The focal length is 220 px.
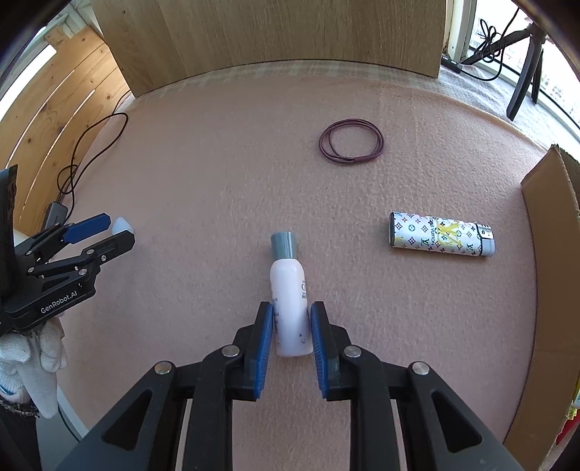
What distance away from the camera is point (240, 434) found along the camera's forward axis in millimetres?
113

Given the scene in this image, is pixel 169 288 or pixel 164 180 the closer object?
pixel 169 288

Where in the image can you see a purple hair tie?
(351, 145)

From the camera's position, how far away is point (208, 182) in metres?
0.17

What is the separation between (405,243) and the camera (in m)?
0.12

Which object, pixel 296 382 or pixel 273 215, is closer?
pixel 296 382

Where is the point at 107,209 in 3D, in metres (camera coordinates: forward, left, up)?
(0.204, 0.227, 0.052)

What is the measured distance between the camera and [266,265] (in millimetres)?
144

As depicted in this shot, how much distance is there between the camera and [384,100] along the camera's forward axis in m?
0.17

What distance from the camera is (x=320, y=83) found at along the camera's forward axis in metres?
0.19

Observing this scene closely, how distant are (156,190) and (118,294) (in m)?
0.11

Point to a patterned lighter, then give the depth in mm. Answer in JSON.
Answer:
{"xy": [440, 234], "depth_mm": 116}

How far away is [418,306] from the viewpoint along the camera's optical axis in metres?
0.12

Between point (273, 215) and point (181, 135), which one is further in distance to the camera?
point (181, 135)

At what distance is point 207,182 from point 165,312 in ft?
0.37

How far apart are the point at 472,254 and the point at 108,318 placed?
312mm

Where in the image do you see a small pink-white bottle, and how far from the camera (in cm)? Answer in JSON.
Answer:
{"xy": [290, 301], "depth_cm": 11.9}

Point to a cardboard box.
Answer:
(544,290)

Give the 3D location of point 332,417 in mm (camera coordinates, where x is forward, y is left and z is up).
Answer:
(108, -26, -102)

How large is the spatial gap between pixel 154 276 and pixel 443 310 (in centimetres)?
21.4

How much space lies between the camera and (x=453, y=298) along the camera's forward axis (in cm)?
11.3
